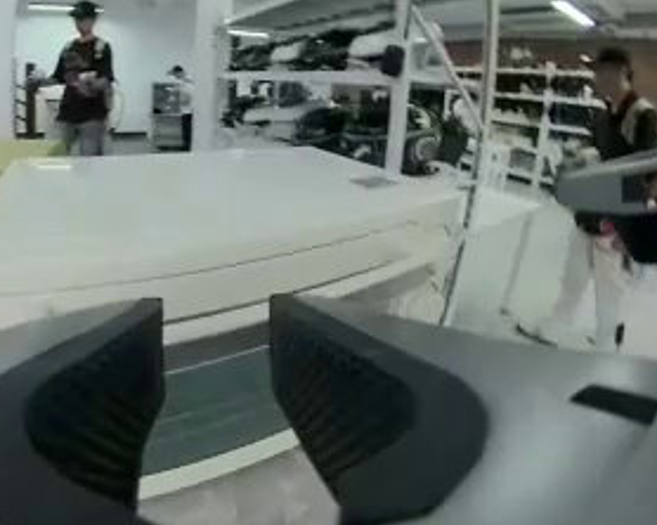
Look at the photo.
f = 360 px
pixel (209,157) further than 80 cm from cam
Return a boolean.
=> false
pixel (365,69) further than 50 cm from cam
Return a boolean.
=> true
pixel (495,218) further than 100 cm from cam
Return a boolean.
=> true
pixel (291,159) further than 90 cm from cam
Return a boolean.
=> false
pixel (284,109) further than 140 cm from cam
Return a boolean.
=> true
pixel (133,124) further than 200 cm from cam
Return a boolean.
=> true
